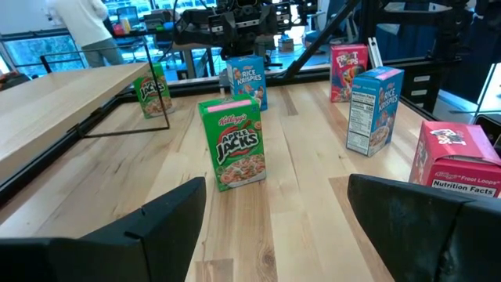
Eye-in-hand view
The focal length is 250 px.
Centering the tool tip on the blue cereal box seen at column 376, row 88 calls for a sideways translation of 16 cm to the right.
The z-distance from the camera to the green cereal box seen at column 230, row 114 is 31 cm.
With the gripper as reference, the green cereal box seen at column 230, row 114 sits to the left.
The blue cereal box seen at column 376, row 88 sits 34 cm from the camera.
